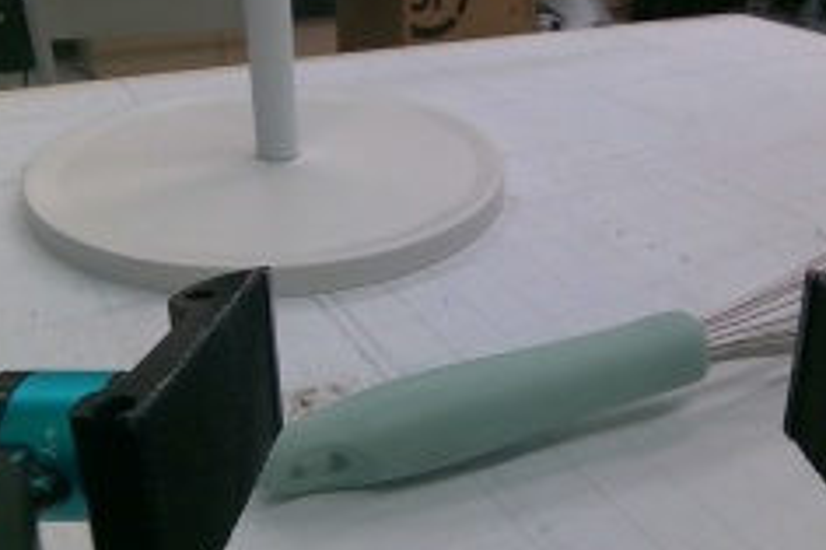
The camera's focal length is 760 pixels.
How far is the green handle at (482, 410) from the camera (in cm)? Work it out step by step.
True size ≈ 2.4 cm
Endpoints: (470, 360), (492, 449)
Apparent size = sqrt((492 - 470)^2 + (449 - 360)^2) = 92 px
Depth = focal length * true size / apparent size = 760 * 2.4 / 92 = 19.8 cm
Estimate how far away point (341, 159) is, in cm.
35.7
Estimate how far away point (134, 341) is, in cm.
24.6
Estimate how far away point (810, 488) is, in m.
0.206
